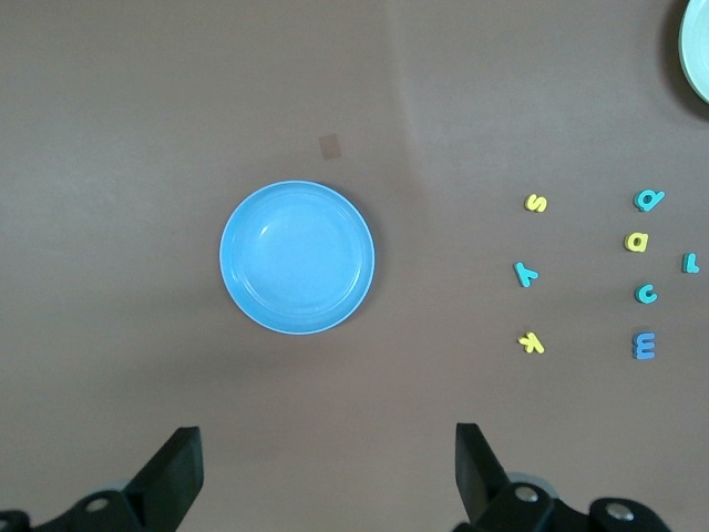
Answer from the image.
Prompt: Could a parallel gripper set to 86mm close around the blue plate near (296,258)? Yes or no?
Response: No.

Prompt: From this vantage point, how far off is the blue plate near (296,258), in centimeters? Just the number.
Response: 56.6

